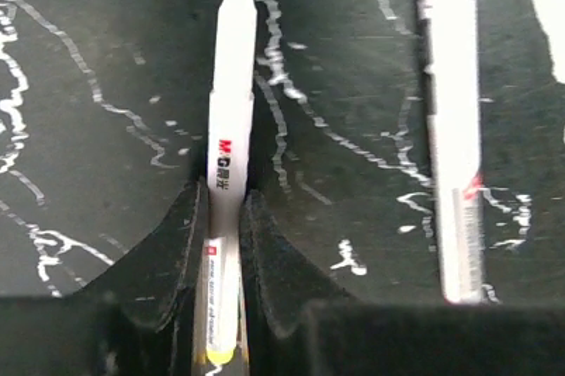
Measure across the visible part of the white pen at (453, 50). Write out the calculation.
Real span ≈ 1.0 cm
Edge pixels: (427, 52), (477, 50)
Span in pixels = √((477 − 427)² + (52 − 50)²) = 50 px
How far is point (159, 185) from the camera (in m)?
0.150
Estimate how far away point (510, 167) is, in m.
0.139
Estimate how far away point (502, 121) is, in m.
0.131
